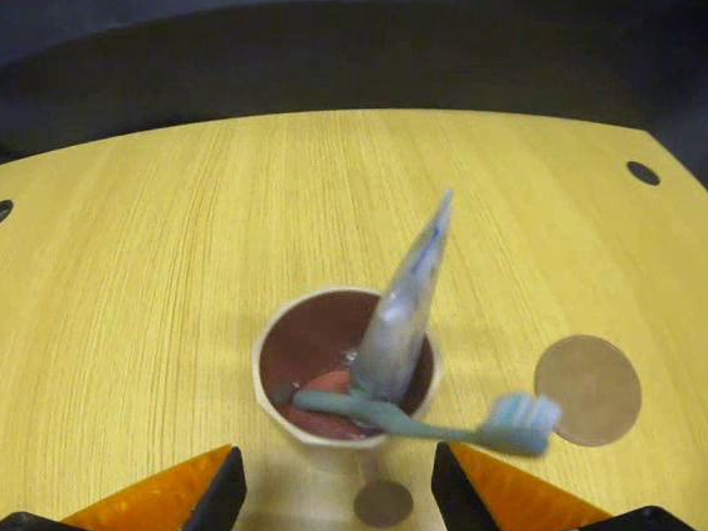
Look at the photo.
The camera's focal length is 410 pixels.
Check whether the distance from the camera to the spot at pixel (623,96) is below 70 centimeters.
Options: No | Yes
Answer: Yes
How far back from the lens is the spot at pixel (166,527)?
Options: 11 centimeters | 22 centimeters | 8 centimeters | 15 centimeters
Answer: 8 centimeters
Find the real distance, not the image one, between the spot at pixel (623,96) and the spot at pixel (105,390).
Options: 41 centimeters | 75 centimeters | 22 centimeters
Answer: 75 centimeters
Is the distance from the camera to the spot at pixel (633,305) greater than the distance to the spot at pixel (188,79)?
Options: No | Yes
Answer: No
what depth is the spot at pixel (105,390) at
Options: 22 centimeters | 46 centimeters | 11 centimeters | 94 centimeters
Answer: 22 centimeters
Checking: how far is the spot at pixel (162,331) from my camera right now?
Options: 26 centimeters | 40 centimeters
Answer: 26 centimeters
